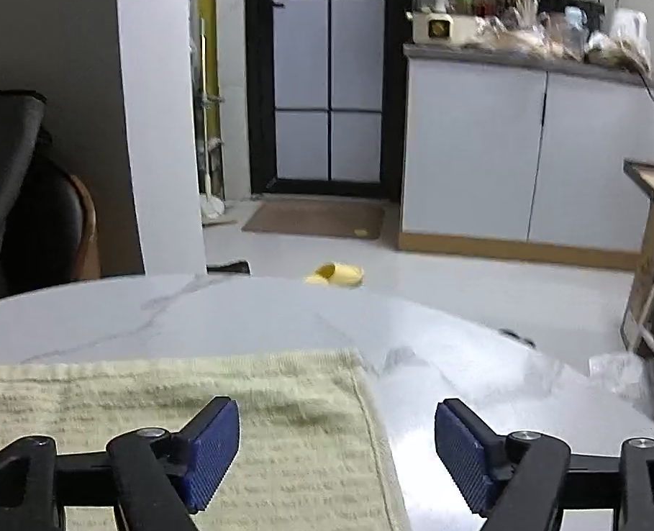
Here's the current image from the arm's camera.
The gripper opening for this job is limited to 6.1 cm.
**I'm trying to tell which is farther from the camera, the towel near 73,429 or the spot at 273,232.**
The spot at 273,232.

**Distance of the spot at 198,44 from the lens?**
2110 mm.

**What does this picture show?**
It shows a robot gripper's two open fingers over a white marble-look table with a pale yellow towel on it, with a kitchen area behind.

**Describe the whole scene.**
A pale yellow cloth lies on a rounded white table with grey veining, and two black gripper fingers with ribbed pads reach in from the bottom. Beyond the table is a light floor with yellow footwear on it and a brown mat in front of a dark-framed door with pale panels. White cabinets with a cluttered grey countertop stand to the right of the door.

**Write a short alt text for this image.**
Open gripper fingers above a towel on a white table, facing a kitchen.

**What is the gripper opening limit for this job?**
6.1 cm

